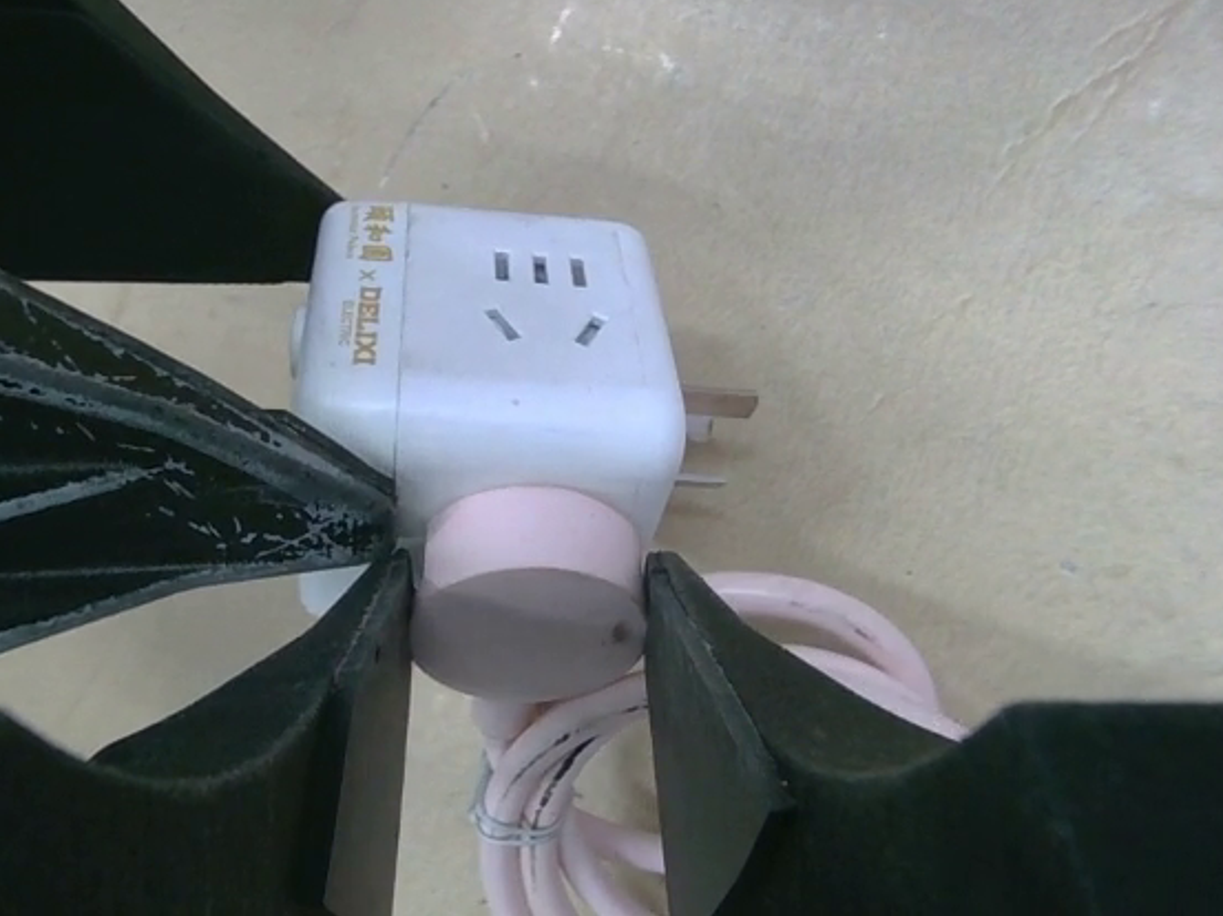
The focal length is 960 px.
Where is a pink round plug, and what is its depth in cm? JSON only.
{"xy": [529, 594], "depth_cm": 13.3}
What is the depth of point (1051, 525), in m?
0.173
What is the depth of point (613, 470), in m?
0.141
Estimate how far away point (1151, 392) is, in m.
0.168
